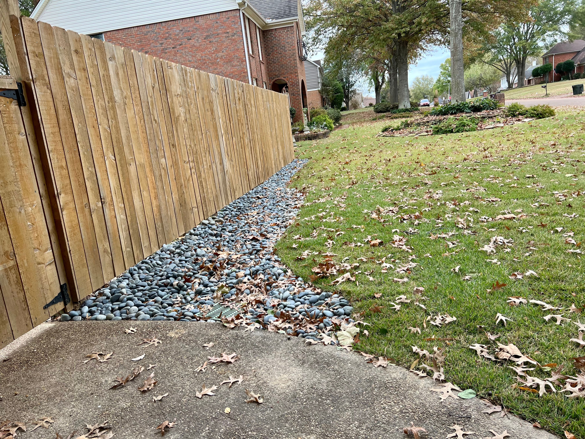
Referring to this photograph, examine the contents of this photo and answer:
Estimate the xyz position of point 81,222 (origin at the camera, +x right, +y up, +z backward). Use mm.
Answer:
(-1805, -28, -3439)

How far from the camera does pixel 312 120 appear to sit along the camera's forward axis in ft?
81.0

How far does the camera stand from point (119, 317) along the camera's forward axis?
3.56 metres

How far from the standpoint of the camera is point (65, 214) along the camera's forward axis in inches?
128

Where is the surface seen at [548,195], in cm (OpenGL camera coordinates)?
(372, 34, -583)

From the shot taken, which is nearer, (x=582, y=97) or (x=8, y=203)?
(x=8, y=203)

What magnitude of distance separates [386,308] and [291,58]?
2344cm

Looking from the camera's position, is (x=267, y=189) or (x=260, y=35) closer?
(x=267, y=189)

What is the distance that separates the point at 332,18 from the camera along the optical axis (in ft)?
96.0

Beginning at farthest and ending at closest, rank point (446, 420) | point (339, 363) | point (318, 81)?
1. point (318, 81)
2. point (339, 363)
3. point (446, 420)

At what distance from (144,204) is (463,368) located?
3421 mm

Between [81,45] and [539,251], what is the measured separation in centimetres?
480

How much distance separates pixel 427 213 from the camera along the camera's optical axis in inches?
225

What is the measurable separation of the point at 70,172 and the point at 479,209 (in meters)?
4.99

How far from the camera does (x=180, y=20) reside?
67.0 ft

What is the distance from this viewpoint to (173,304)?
3824 mm

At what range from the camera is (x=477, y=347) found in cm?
272

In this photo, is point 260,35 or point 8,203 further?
point 260,35

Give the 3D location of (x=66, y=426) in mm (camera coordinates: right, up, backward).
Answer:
(-1253, -1150, -2229)

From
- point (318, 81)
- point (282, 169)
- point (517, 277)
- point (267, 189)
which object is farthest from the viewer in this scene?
point (318, 81)

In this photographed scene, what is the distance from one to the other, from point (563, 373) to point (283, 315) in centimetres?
198

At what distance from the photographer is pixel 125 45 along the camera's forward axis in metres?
21.5

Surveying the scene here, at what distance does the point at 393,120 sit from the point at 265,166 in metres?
20.7
